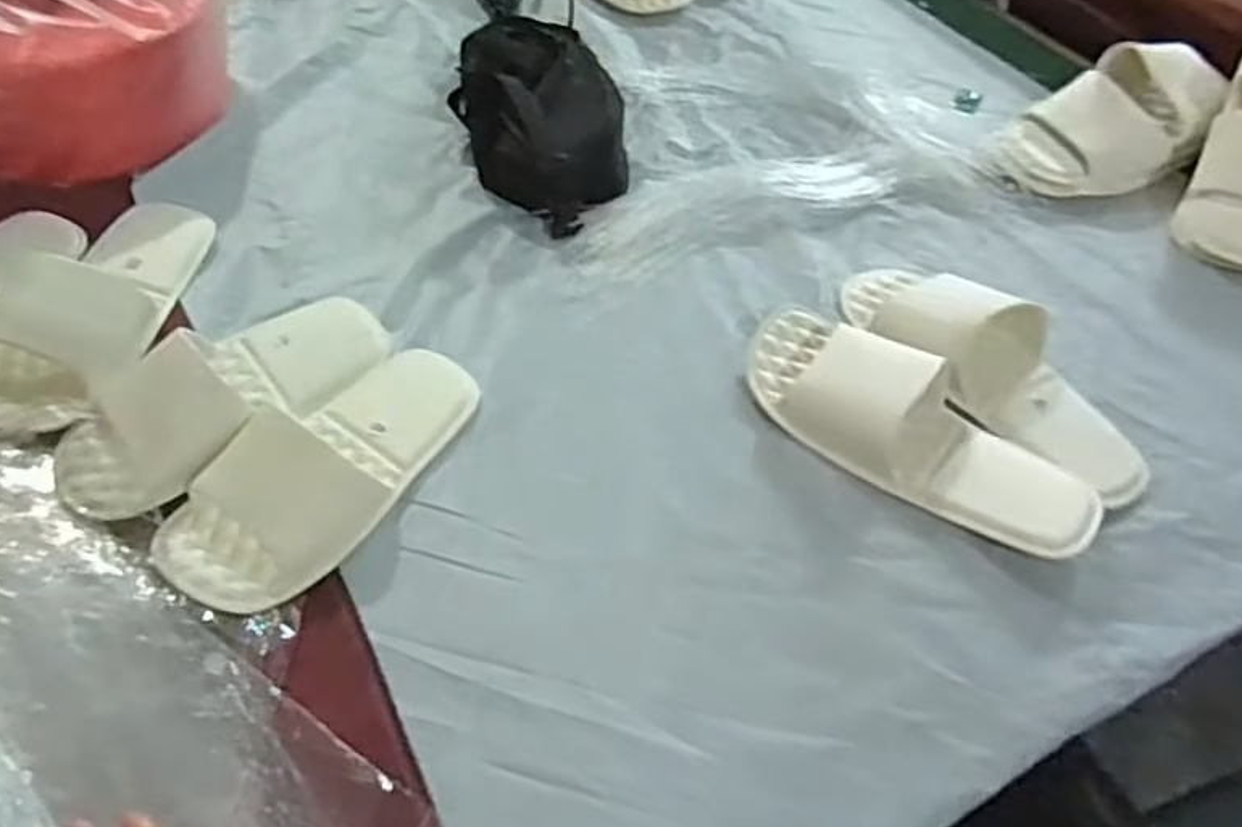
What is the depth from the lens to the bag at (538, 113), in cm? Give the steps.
Edges: (558, 23), (558, 239)
Actual size parallel to the image plane ≈ 18.8 cm
Size in the image = 239 - 23 = 216 px
Focal length ≈ 940 px
Depth = focal length × actual size / size in the image = 940 × 18.8 / 216 = 81.8 cm
